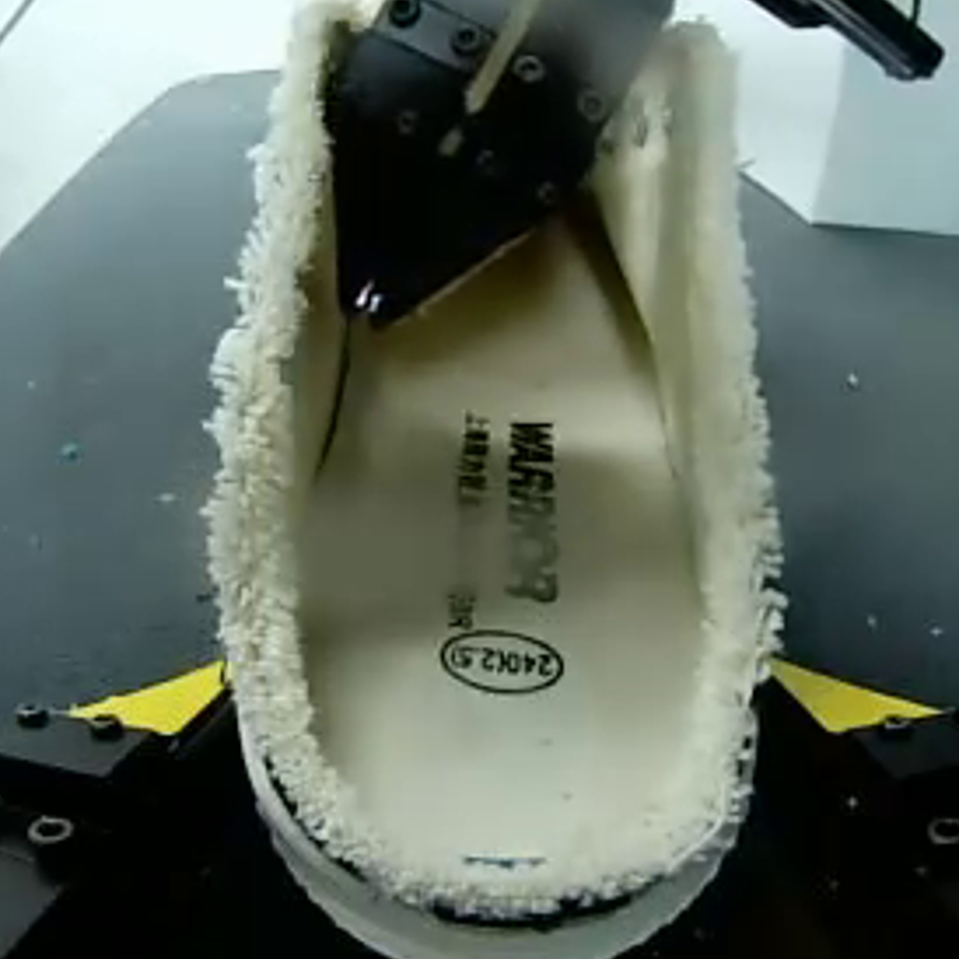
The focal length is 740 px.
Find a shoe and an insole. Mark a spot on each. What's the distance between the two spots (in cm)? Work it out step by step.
Shoe: at (491, 512), depth ≈ 11.8 cm
Insole: at (498, 596), depth ≈ 10.9 cm
Offset across the image ≈ 1.2 cm
Depth offset = 11.8 − 10.9 = 0.9 cm
Total distance = √(offset across the image² + depth offset²) = √(1.2² + 0.9²) = 1.5 cm
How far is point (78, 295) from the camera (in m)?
0.23
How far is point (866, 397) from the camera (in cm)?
21.1
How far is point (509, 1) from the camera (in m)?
0.11
